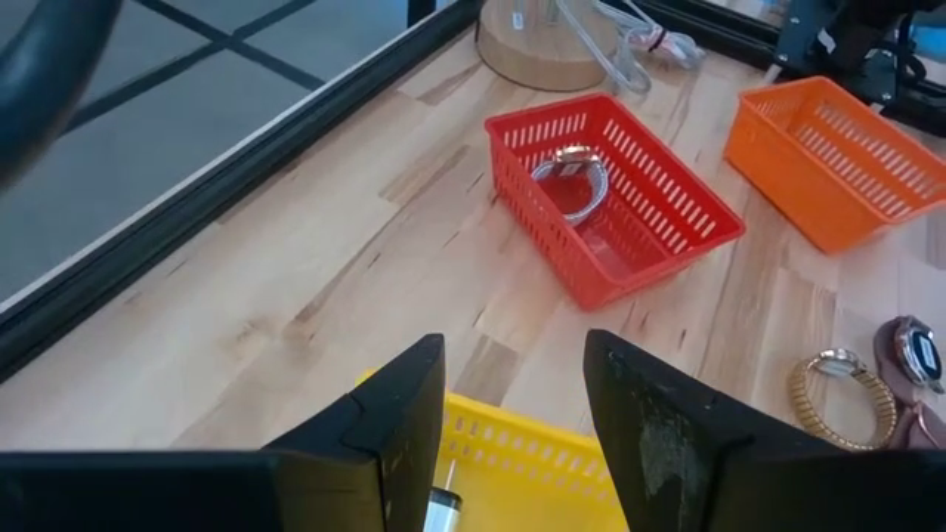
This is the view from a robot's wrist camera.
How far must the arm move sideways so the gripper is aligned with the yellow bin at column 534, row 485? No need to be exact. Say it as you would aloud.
two centimetres right
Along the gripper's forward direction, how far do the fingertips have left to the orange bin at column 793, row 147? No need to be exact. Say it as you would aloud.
twenty-seven centimetres
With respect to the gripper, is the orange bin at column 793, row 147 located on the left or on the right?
right
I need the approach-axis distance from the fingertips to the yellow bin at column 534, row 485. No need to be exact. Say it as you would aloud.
nine centimetres
